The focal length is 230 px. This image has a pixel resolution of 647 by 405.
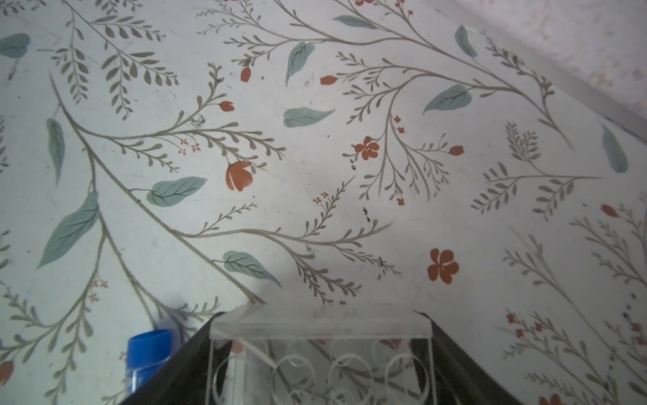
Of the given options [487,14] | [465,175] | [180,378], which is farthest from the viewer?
[487,14]

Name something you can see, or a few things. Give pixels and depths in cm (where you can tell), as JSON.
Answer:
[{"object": "holder", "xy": [318, 329]}, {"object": "tube cap", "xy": [148, 347], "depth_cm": 9.5}]

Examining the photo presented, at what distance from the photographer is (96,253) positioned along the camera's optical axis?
0.114m

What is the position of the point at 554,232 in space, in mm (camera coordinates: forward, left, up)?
(122, -126, -18)

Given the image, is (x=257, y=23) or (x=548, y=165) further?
(x=257, y=23)

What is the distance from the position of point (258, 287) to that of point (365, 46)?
0.501 ft

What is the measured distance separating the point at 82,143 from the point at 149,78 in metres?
0.051

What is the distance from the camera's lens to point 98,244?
0.378ft

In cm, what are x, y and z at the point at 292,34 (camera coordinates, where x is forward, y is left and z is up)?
(15.1, 1.9, 10.1)

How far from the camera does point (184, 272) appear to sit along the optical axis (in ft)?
0.371

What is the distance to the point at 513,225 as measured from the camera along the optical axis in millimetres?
123

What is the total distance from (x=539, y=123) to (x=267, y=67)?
0.564ft

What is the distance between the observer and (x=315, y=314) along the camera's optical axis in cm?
10.9

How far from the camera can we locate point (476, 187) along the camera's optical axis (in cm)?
12.8

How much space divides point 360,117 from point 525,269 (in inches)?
4.60

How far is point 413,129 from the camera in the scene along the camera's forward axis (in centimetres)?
13.6

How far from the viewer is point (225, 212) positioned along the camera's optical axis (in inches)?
4.76

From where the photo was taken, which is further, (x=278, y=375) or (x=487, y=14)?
(x=487, y=14)
